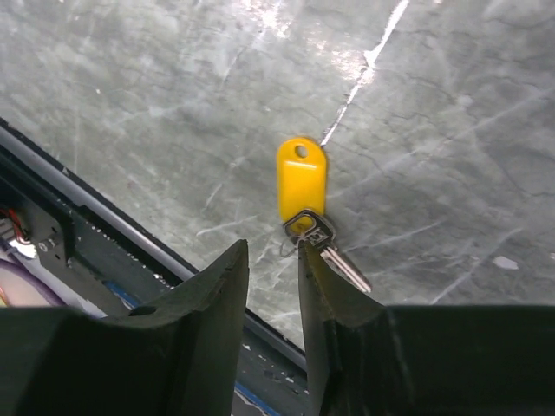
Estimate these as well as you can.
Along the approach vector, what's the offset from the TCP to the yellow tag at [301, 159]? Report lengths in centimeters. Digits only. 2.7
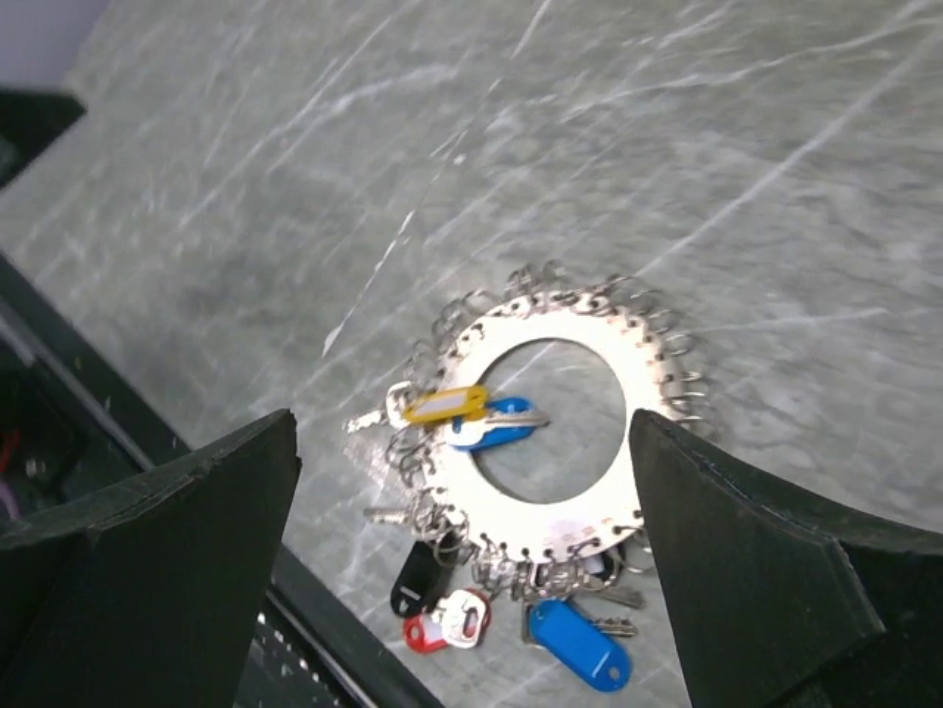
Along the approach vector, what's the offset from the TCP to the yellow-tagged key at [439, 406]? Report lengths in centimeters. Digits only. 9.3
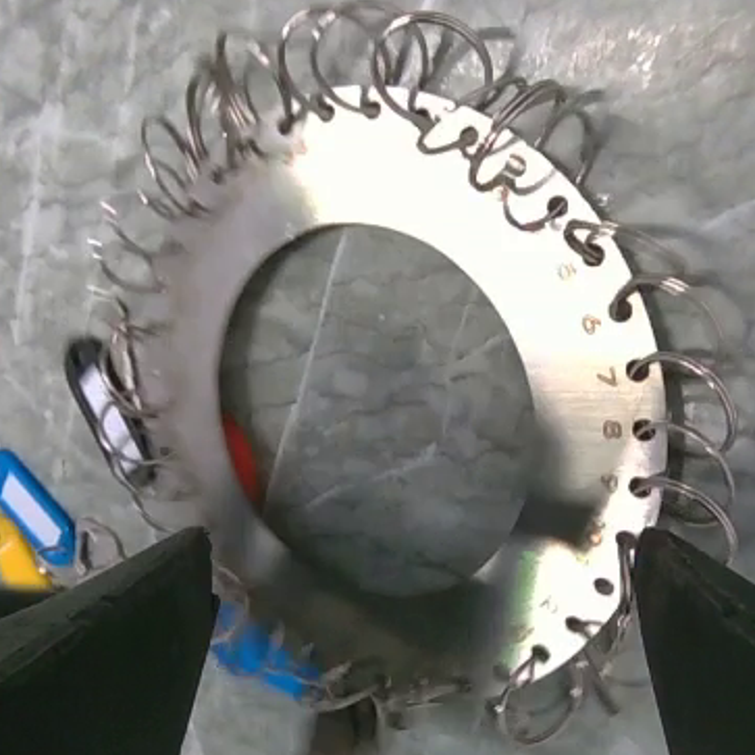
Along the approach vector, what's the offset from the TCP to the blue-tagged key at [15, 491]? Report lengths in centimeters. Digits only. 8.3
